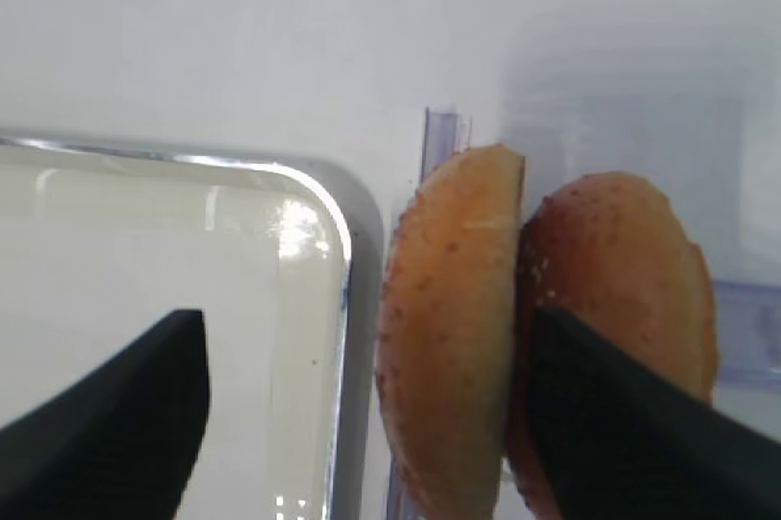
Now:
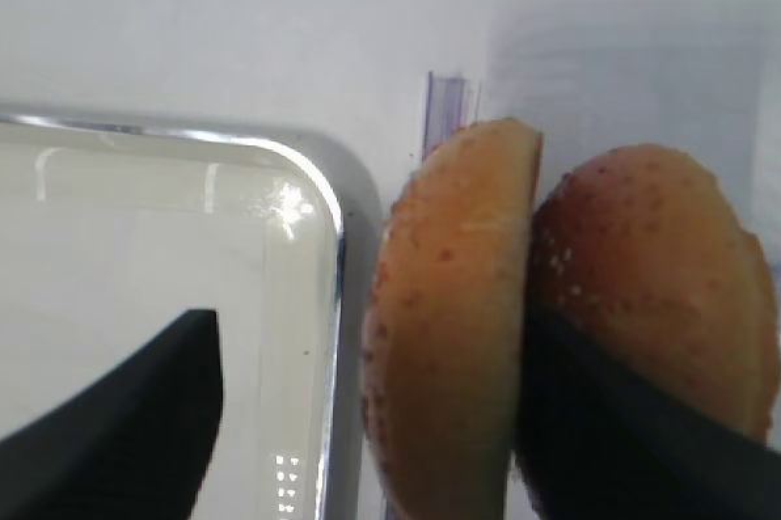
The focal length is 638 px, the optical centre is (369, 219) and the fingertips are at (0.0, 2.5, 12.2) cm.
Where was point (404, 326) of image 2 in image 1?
[417, 307]
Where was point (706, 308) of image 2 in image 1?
[656, 304]
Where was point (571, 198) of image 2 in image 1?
[549, 217]
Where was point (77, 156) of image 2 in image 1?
[80, 177]
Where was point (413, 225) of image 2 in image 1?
[422, 226]
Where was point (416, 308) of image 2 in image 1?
[427, 291]
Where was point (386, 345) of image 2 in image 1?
[401, 325]
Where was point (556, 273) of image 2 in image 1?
[535, 279]
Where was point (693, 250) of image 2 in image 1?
[646, 257]
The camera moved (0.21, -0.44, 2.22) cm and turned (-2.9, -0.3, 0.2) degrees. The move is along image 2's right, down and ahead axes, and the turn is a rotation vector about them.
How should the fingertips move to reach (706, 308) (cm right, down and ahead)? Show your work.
Match in image 1: (656, 304)
Lens distortion: small
Without the rotation = (656, 304) rotated by (2.9, 0.3, -0.2) degrees = (659, 270)
Parallax in x = 659 − 706 = -47 px
Pixels from centre = 659 − 369 = 290 px
Depth = (focal length × move right − pixels from centre × move ahead) ÷ parallax = (638 × 0.21 − 290 × 2.22) ÷ (-47) = (133.98 − 643.8) ÷ (-47) = -509.82 ÷ (-47) = 10.8 cm
Right of the camera = (x − centre x) × depth ÷ focal length = (706 − 369) × 10.8 ÷ 638 = 5.7 cm
Down from the camera = (y − centre y) × depth ÷ focal length = (308 − 219) × 10.8 ÷ 638 = 1.5 cm
From the fingertips = (right, down, depth) − fingertips = (5.7, 1.5, 10.8) − (0.0, 2.5, 12.2) = (5.7, -1.0, -1.4) cm
Between the fingers? no
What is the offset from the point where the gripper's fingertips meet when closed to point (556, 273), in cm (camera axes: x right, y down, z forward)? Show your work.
Match in image 1: (535, 279)
Lens distortion: small
Without the rotation = (535, 279) rotated by (2.9, 0.3, -0.2) degrees = (538, 246)
Parallax in y = 246 − 273 = -27 px
Pixels from centre = 246 − 219 = 27 px
Depth = (focal length × move down − pixels from centre × move ahead) ÷ parallax = (638 × (-0.44) − 27 × 2.22) ÷ (-27) = (-280.72 − 59.94) ÷ (-27) = -340.66 ÷ (-27) = 12.6 cm
Right of the camera = (x − centre x) × depth ÷ focal length = (556 − 369) × 12.6 ÷ 638 = 3.7 cm
Down from the camera = (y − centre y) × depth ÷ focal length = (273 − 219) × 12.6 ÷ 638 = 1.1 cm
From the fingertips = (right, down, depth) − fingertips = (3.7, 1.1, 12.6) − (0.0, 2.5, 12.2) = (3.7, -1.4, 0.4) cm
Between the fingers? maybe
